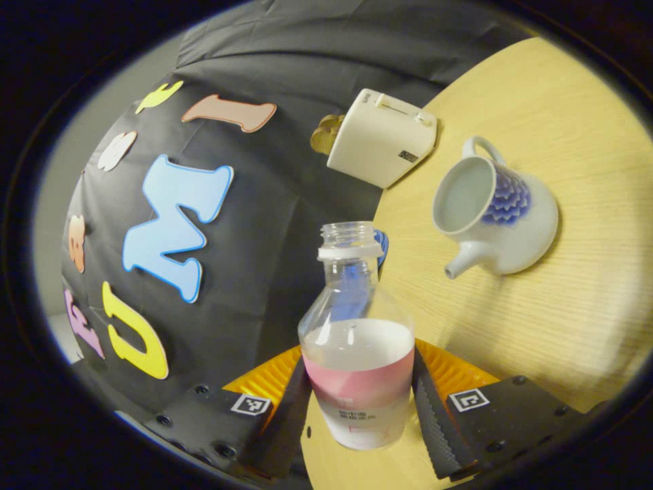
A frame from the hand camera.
The white toaster at pixel (380, 139) appears at a camera distance of 32.3 cm.
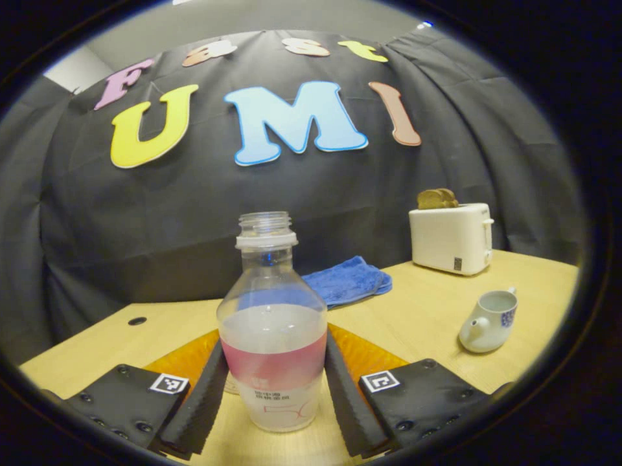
The spot at (97, 289) appears at a camera distance of 39.3 cm.
